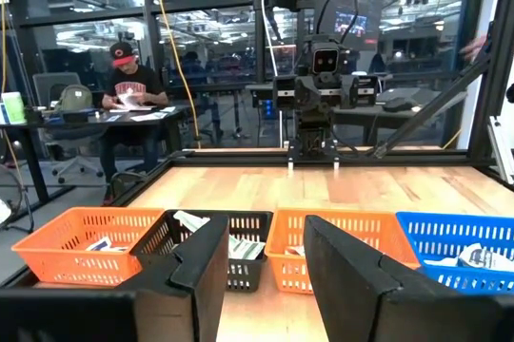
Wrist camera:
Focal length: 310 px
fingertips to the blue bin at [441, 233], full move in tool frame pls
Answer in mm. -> Measured from the fingertips in the gripper frame, the blue bin at [441, 233] lies 232 mm right, 137 mm down and 227 mm forward.
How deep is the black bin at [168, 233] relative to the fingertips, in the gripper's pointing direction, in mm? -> 270 mm ahead.
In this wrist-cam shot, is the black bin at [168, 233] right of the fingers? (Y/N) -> N
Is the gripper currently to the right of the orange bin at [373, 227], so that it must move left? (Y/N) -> N
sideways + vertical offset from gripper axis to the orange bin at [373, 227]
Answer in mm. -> Shift 157 mm right and 139 mm down.
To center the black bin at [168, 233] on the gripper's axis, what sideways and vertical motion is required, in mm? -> It's 109 mm left and 163 mm down in the gripper's frame.
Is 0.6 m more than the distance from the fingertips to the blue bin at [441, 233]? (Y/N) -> Y
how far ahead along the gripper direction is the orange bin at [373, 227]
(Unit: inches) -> About 9.6 in.
